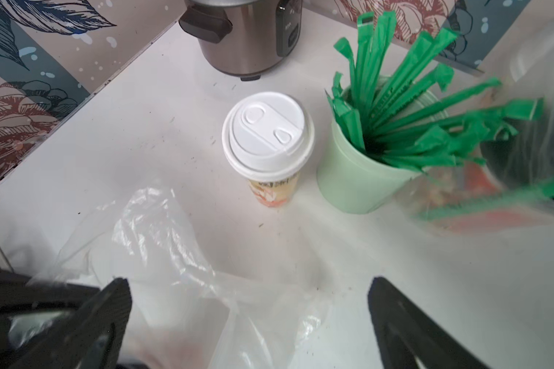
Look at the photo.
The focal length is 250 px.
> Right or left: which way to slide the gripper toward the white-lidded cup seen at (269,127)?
right
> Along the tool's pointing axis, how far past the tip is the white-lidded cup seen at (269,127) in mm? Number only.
148
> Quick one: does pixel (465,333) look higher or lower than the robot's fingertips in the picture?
lower
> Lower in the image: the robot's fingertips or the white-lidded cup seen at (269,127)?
the robot's fingertips
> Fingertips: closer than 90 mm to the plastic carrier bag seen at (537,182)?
nope
